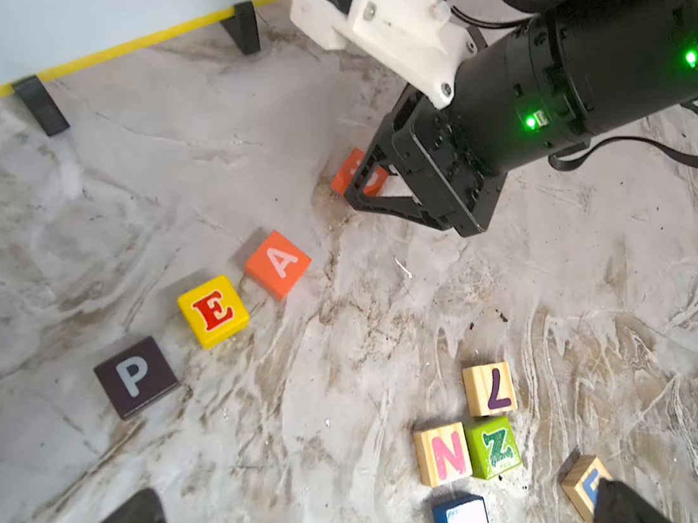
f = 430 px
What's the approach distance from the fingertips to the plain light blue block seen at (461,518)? 10.2 centimeters
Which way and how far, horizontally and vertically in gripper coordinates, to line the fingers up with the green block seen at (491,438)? 6.7 centimeters right; 12.5 centimeters down
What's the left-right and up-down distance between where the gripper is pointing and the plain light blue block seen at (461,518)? 4.6 centimeters right; 15.3 centimeters down
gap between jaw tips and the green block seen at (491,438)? 19.4 centimeters
